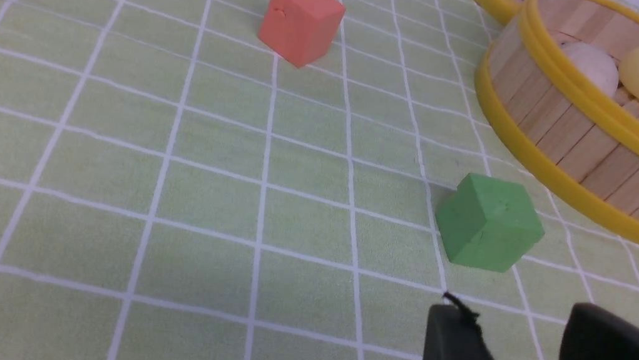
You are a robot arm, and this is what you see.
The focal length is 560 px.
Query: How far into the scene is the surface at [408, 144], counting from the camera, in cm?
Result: Roughly 35.1 cm from the viewpoint.
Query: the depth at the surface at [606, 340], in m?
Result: Maybe 0.103 m.
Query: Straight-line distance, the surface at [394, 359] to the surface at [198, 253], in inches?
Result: My estimate is 3.7 in.
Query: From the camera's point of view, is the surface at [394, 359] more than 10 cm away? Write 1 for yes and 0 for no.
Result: 1
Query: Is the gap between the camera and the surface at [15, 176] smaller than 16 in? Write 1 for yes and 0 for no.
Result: 1
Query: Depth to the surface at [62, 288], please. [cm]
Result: About 20.0 cm.
